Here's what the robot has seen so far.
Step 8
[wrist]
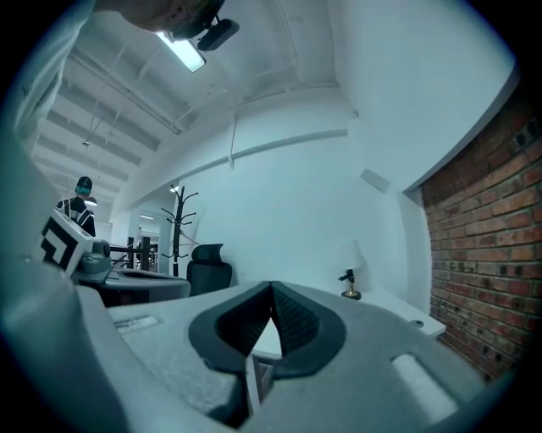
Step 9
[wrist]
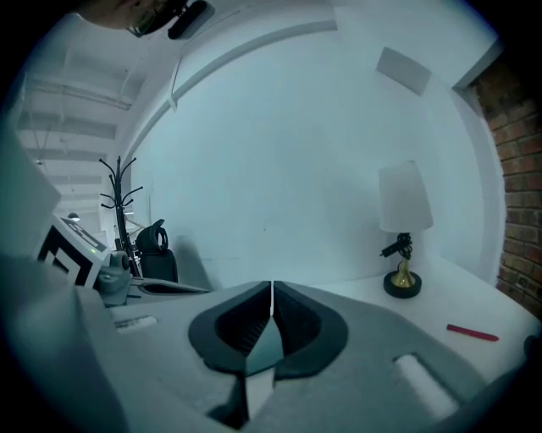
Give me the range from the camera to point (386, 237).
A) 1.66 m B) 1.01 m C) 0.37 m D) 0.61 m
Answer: C
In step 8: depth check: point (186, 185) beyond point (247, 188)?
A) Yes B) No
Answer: A
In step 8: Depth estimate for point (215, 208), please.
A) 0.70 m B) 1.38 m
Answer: B
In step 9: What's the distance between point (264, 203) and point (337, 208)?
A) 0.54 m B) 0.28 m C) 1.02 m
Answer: B
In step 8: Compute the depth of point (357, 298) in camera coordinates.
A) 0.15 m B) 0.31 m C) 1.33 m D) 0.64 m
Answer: D
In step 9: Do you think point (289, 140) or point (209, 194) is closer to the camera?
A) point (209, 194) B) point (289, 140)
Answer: B
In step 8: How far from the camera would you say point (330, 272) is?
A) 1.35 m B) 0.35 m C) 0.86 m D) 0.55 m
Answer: C
